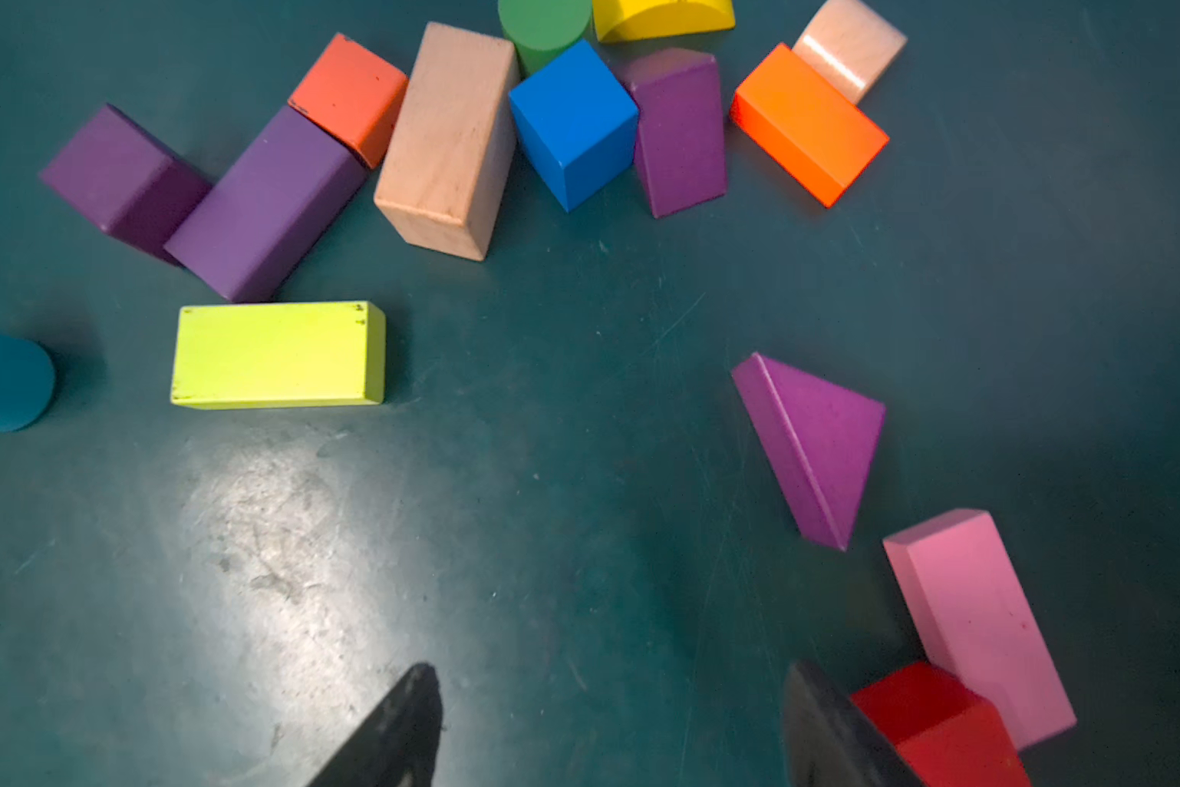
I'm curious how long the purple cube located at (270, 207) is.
6.1 cm
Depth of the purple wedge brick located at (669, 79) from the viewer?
16.3 cm
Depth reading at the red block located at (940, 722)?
13.9 cm
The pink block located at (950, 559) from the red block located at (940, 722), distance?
4.3 cm
